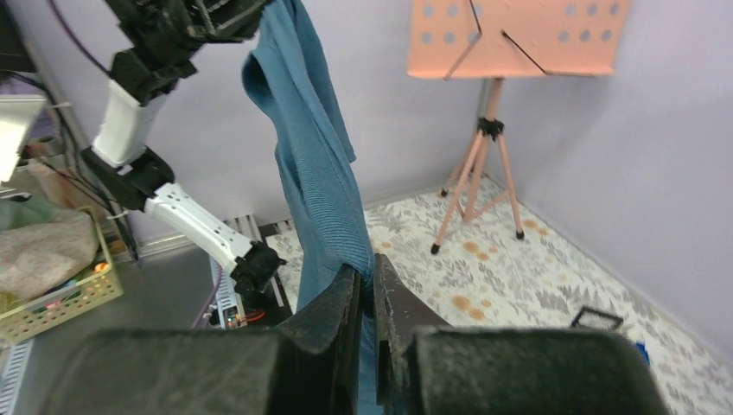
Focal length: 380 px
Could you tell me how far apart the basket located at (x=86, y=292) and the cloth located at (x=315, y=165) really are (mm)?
That's roughly 842 mm.
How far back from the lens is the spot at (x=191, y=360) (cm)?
The depth is 3.2 cm.
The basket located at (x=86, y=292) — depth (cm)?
I'd estimate 75.6 cm.
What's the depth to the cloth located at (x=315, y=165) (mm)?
I'd estimate 152 mm.
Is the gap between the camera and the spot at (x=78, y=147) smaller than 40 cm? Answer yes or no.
no
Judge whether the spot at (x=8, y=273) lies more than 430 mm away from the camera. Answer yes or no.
yes
